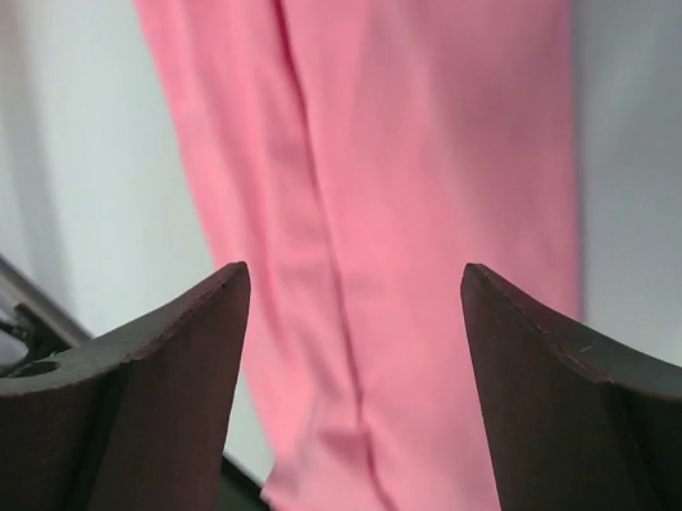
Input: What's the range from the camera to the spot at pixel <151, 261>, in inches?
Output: ~14.3 inches
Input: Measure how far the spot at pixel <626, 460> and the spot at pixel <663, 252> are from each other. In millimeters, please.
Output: ~141 millimeters
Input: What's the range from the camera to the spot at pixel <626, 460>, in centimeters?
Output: ~6.2 centimeters
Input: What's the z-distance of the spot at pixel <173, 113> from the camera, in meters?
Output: ~0.294 meters
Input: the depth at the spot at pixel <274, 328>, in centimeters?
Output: ~31.4 centimeters
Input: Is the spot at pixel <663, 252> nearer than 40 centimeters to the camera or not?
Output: Yes
